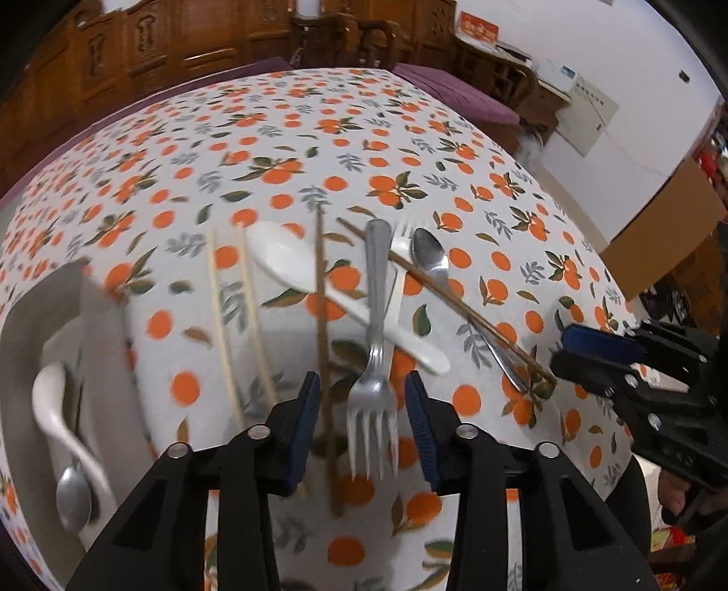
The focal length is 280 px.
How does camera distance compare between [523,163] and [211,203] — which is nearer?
[211,203]

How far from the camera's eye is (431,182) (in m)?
0.261

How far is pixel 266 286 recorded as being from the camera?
17.7cm

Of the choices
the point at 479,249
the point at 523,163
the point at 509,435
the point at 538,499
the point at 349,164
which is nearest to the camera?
the point at 538,499

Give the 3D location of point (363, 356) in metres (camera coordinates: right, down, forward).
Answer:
(0.000, 0.028, 0.167)

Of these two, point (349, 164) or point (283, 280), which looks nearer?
point (283, 280)

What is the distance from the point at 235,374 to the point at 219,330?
31 millimetres

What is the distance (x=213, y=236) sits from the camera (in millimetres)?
188

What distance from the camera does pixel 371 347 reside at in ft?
0.547

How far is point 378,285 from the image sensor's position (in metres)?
0.188

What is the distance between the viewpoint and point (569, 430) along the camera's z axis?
16.3cm

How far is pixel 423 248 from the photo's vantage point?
0.666 feet

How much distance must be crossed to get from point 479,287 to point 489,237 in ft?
0.210

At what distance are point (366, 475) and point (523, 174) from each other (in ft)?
1.365

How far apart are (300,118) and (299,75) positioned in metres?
0.236

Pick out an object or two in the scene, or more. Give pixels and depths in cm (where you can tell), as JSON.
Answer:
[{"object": "small metal spoon", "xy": [73, 495]}, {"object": "grey metal organizer", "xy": [27, 328]}, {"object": "metal fork", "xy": [373, 400], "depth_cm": 14.6}, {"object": "white plastic utensil", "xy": [401, 247], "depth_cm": 20.7}, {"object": "white ceramic spoon", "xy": [49, 400]}, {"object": "dark chopstick", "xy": [324, 345], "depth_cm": 16.6}]

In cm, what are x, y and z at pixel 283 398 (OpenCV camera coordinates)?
(-4.5, 5.0, 14.8)

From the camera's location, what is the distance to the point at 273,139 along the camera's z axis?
0.260 meters
